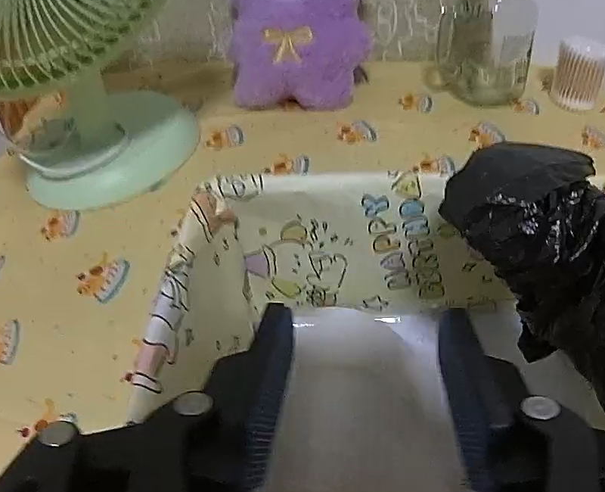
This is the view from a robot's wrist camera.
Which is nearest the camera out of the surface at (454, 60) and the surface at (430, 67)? the surface at (454, 60)
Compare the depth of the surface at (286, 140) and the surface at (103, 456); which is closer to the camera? the surface at (103, 456)
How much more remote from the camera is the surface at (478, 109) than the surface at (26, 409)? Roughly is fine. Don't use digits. twenty centimetres
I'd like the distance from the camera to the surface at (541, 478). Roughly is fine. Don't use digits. six centimetres
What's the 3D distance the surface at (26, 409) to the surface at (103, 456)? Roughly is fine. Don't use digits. twenty centimetres
